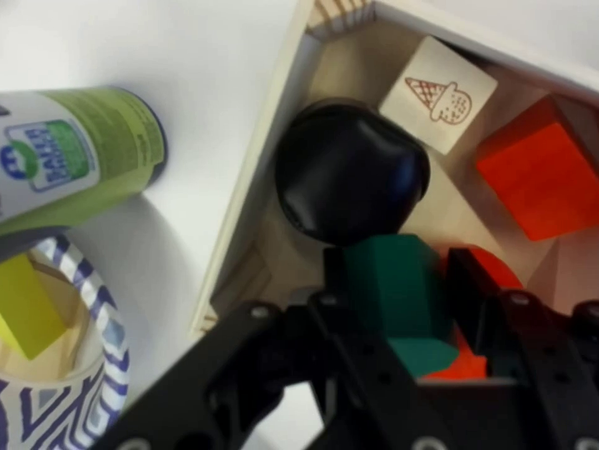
farther target (the spot at (217, 333), the green block at pixel (402, 297)) ... the green block at pixel (402, 297)
range delta the spot at (338, 40) minus the spot at (352, 391) ... 92 mm
depth gap the red block at pixel (548, 179) vs the spot at (208, 389) ... 68 mm
range to the spot at (455, 394) ... 92 mm
the spot at (352, 391) to the red block at pixel (548, 179) dist ... 118 mm
the spot at (423, 112) observed depth ... 156 mm
depth reading for the spot at (21, 202) ... 121 mm
